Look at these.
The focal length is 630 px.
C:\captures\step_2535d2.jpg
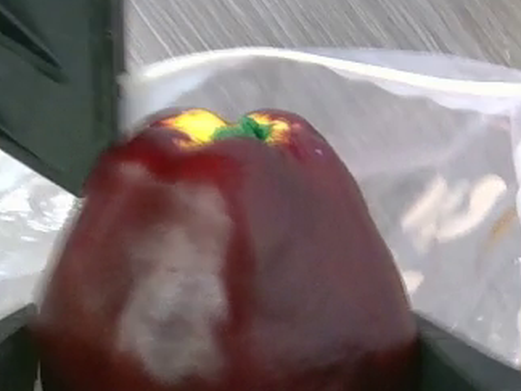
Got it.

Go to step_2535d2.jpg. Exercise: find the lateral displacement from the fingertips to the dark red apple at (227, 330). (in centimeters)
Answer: Right: 0.3 cm
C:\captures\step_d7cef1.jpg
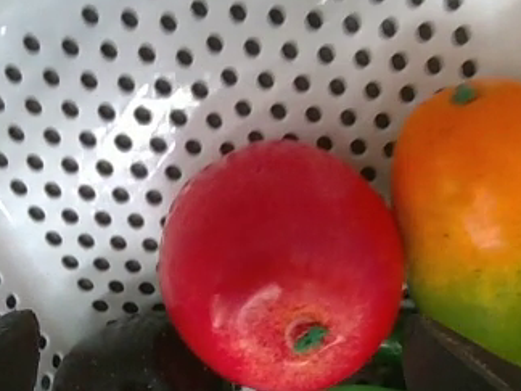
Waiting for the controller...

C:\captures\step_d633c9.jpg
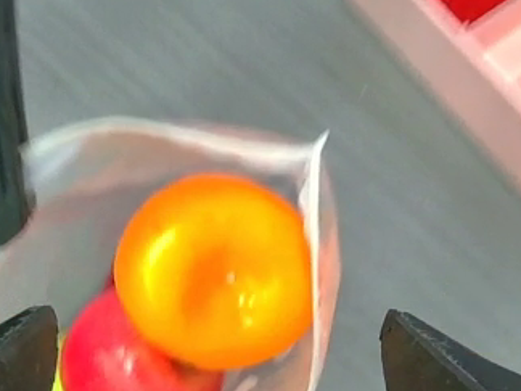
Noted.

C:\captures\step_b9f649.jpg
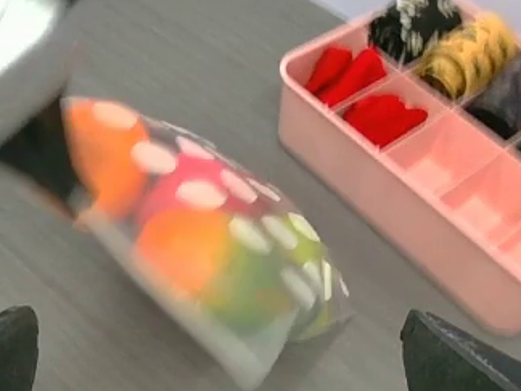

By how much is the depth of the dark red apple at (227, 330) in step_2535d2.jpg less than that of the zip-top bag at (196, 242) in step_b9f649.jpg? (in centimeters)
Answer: 24.4 cm
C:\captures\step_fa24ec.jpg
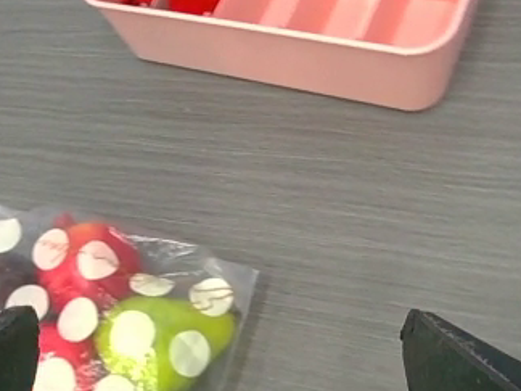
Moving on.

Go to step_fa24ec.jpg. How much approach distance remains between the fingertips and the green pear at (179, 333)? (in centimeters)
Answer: 13.1 cm
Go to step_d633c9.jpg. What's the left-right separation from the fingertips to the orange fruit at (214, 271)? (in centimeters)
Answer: Left: 0.3 cm
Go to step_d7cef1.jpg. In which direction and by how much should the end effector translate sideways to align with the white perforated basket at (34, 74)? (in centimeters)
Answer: Left: 6.1 cm
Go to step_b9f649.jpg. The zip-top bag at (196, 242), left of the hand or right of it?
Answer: Left
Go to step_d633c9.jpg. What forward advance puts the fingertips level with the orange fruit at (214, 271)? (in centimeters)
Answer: 6.7 cm
